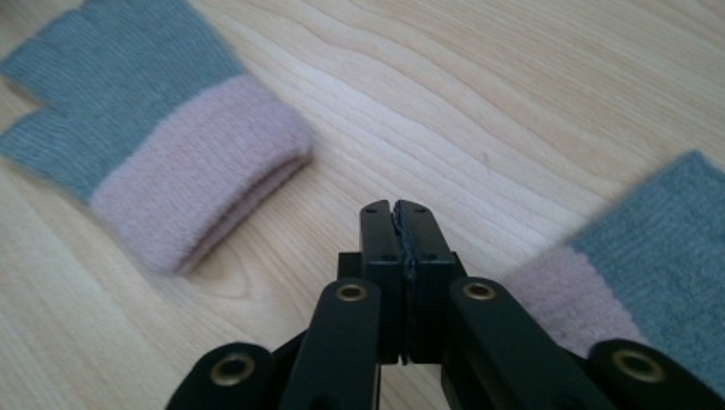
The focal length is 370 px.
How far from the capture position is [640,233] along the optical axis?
0.136 meters

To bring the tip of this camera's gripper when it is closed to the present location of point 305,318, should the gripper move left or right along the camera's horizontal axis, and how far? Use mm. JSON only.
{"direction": "left", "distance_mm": 29}

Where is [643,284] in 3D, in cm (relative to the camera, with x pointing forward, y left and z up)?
(12.9, -9.9, -2.8)

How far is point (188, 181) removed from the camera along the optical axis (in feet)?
0.453

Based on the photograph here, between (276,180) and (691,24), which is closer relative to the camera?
(276,180)

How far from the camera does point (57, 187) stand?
163 millimetres

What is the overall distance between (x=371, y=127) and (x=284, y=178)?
44 millimetres

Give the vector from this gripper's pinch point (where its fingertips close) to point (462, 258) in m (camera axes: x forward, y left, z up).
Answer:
(0.026, -0.029, -0.014)

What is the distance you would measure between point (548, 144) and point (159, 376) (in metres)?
0.174

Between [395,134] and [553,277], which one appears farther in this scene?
[395,134]

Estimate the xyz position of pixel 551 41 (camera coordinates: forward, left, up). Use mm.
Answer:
(172, -88, 76)

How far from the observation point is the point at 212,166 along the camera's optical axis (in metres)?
0.139

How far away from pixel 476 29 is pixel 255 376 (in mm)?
180

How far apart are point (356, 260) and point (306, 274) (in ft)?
0.187

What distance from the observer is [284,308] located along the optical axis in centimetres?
13.7

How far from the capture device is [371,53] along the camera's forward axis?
177 millimetres

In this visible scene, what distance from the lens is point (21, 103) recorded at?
0.182 metres

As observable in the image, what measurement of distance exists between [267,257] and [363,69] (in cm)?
9.7

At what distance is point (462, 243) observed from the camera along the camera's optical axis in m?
0.141

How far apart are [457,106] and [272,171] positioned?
0.084 metres

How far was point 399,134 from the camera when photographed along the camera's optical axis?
0.160m

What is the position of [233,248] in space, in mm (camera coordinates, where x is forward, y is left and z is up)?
(147, 51, -17)

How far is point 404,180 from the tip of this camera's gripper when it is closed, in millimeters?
44

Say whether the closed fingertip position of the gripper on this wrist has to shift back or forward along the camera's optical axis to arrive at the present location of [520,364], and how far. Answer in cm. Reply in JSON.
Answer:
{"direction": "back", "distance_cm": 6.1}
